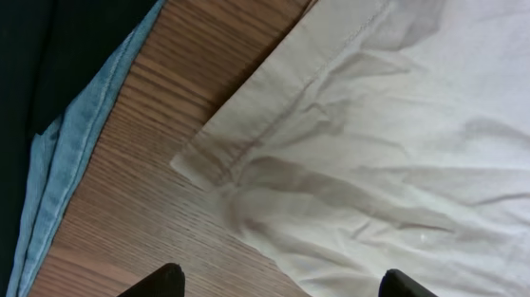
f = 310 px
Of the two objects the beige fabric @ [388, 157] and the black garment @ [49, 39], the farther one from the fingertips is the black garment.
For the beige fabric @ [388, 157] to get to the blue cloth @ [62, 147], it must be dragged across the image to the left.
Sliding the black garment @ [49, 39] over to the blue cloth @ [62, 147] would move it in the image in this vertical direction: down.
